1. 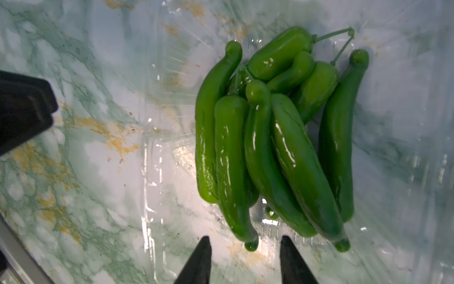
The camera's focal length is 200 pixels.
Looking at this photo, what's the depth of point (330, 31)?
124 mm, roughly.
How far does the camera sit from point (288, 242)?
Looks like 87 mm.
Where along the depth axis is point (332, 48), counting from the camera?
Around 125 mm.
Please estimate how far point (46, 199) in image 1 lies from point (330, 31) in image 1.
About 284 mm.
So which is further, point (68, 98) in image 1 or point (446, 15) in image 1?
Point (68, 98) in image 1 is further.
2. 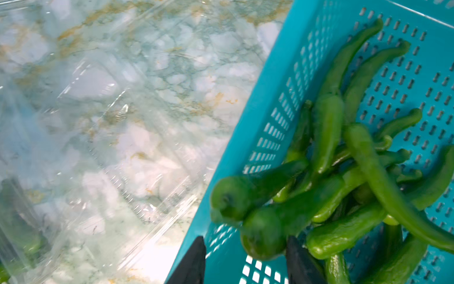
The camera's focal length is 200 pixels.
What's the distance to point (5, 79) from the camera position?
274 mm or so.
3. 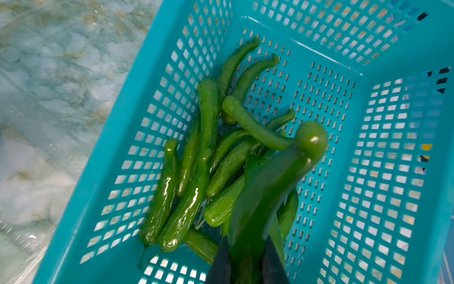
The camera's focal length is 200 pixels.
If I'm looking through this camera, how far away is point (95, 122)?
227 mm, roughly.
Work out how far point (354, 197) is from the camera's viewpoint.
It's about 227 mm away.
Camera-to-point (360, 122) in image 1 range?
Approximately 128 mm.
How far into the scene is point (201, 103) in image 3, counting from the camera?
I'd estimate 198 mm.
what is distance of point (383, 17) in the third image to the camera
Point (383, 17) in the third image sits about 192 mm away.
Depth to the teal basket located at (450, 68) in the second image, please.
Maybe 174 mm.
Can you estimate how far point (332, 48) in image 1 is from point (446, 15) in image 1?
Best guess: 66 mm.
